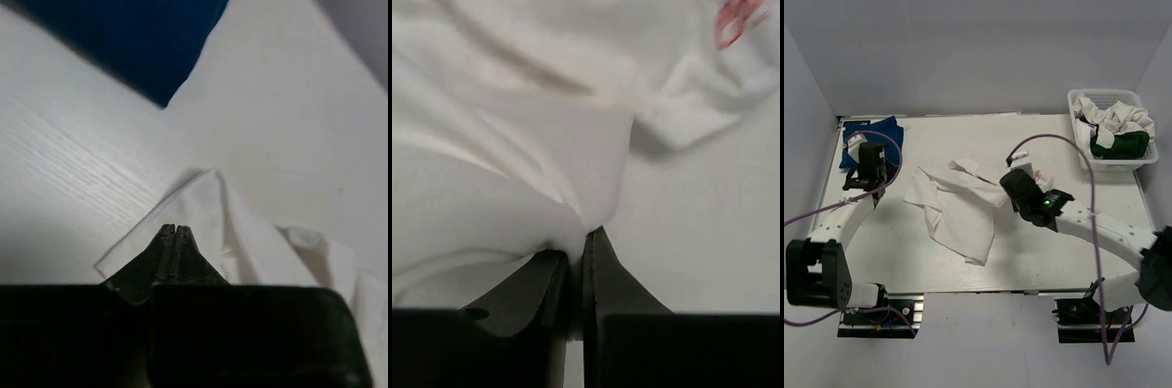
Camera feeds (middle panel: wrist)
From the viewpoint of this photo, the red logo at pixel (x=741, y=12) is 0.276 m away.
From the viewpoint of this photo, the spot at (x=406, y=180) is 0.198 m away.
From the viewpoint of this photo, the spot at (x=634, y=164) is 0.281 m away.
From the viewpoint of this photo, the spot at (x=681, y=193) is 0.287 m away.
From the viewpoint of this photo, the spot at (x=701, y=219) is 0.290 m away.
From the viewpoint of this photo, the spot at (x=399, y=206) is 0.200 m away.
